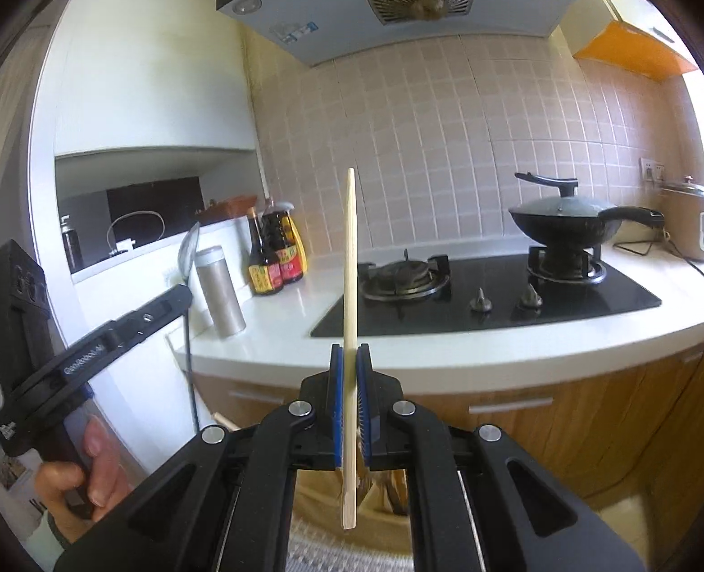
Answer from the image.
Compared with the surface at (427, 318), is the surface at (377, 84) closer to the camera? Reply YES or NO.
NO
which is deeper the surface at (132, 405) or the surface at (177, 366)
The more distant is the surface at (177, 366).
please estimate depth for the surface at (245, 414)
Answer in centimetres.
It's roughly 56.1cm from the lens.
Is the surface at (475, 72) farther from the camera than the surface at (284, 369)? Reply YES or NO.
YES
